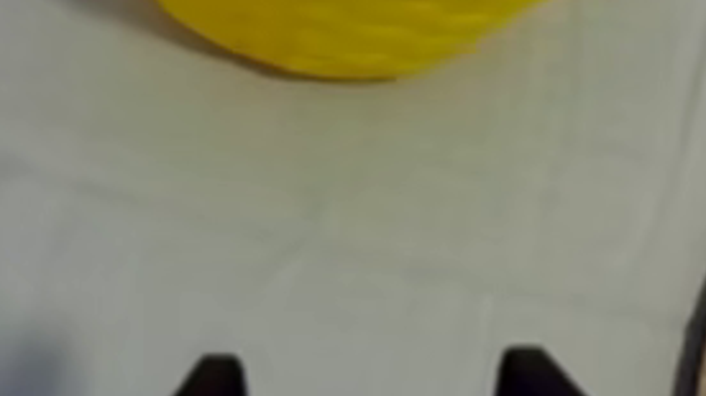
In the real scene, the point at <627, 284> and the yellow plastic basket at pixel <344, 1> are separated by 17.4 cm, point to point.
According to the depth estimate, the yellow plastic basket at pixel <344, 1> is 30.7 cm from the camera.
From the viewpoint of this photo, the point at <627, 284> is 39.5 cm away.
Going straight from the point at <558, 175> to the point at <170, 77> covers 16.3 cm.
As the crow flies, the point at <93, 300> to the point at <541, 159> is 18.8 cm.
